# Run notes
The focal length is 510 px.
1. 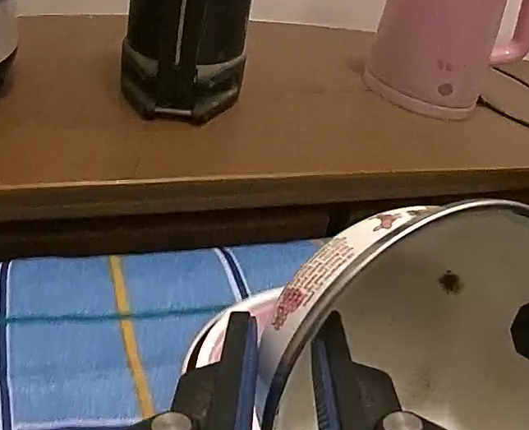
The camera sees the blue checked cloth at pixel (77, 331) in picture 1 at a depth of 28.4 cm.
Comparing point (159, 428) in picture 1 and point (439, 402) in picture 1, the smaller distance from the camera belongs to point (159, 428) in picture 1.
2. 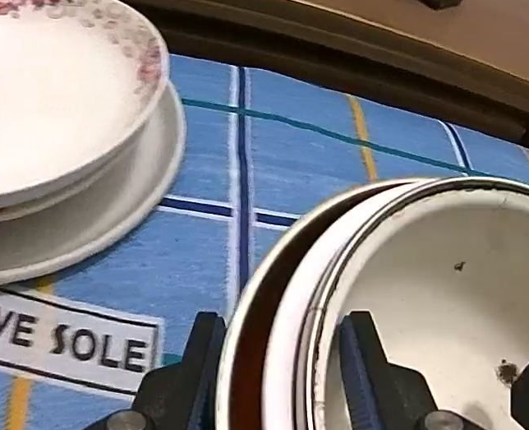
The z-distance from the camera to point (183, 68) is 30.5 cm.
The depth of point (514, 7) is 52.1 cm.
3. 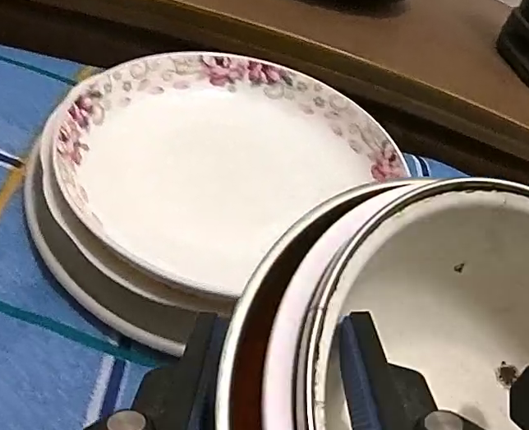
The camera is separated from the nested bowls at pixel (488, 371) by 13.9 cm.
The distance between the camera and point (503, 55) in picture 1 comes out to 54.5 cm.
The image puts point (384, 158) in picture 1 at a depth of 43.2 cm.
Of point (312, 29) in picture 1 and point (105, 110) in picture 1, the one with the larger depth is point (312, 29) in picture 1.
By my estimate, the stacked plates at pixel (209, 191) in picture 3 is 26.8 cm from the camera.
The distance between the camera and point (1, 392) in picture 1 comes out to 23.8 cm.
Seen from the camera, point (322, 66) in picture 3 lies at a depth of 34.1 cm.
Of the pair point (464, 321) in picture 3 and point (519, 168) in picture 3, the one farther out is point (519, 168) in picture 3.
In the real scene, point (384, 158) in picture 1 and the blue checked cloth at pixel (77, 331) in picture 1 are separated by 28.8 cm, point to point.
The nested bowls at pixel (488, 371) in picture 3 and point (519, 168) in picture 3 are 29.8 cm apart.
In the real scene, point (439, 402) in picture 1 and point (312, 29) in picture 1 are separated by 65.6 cm, point to point.
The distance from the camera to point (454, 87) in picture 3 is 35.7 cm.
